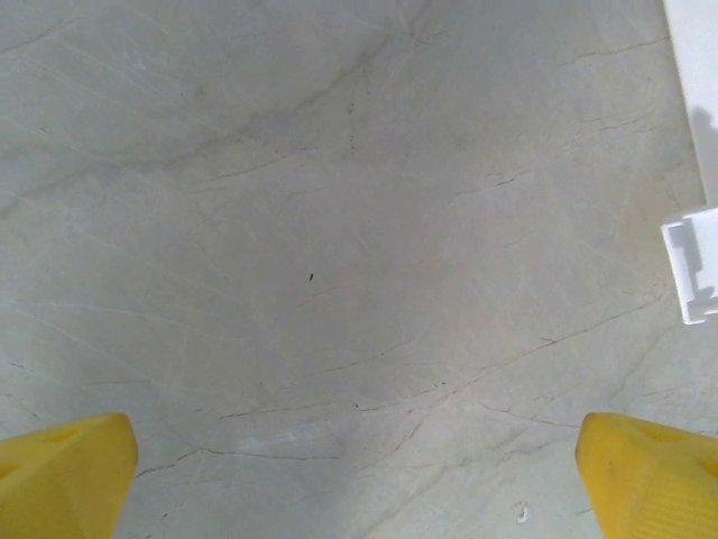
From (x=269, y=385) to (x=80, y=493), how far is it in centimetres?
11.0

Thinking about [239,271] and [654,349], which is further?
[654,349]

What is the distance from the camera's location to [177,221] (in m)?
0.17

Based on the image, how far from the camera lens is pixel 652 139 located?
0.656ft

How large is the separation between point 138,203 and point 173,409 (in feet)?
0.27

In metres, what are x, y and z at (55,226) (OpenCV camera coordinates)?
(-0.109, -0.016, 0.159)

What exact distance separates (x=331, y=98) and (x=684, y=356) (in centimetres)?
21.8

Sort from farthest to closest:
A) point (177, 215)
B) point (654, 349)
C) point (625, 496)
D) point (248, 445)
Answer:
point (654, 349) > point (248, 445) > point (177, 215) > point (625, 496)

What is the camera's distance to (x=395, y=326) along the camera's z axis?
0.628 ft

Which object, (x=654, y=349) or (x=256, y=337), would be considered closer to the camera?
(x=256, y=337)

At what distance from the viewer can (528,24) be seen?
7.09 inches

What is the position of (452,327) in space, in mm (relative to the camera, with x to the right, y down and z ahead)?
(45, 25, 197)

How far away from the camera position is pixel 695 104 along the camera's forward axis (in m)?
0.19

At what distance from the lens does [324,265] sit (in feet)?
0.59

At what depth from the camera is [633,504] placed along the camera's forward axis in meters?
0.08

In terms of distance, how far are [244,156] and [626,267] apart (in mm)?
182

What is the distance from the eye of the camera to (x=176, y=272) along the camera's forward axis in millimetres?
170

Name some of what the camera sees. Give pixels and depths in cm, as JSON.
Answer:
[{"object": "box", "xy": [690, 264], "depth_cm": 18.3}]
